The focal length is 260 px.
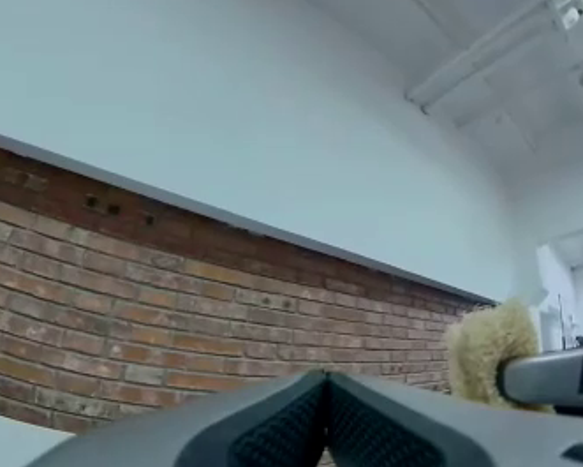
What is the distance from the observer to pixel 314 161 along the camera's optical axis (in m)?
1.102

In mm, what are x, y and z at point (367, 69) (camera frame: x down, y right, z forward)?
(-1133, 496, 1619)

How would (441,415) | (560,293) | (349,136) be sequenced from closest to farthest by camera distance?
(441,415) < (349,136) < (560,293)

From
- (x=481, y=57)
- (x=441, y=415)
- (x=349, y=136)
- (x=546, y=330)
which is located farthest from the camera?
(x=546, y=330)

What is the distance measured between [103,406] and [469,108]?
3184 millimetres

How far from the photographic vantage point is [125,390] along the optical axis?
65.3 cm

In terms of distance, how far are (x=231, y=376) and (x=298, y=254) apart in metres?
0.525

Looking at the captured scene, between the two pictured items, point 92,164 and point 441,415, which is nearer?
point 441,415

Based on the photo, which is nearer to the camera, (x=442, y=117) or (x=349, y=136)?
(x=349, y=136)

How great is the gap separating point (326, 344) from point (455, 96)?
2417 mm

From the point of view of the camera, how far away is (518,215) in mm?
2366

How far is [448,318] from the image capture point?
4.951 feet

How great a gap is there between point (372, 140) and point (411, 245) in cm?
61.3

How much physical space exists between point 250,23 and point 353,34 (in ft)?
3.152

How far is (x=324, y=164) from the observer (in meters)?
1.125

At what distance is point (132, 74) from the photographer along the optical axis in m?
0.797

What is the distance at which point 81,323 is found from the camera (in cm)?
65.4

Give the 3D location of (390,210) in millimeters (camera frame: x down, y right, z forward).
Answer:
(-117, 489, 1265)

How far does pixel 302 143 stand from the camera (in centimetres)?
109.5

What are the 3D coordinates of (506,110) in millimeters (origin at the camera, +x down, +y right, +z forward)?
(-1230, 2046, 1973)

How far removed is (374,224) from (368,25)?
5.331 ft

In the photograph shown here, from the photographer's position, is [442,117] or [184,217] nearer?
[184,217]

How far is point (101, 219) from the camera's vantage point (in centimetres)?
76.6
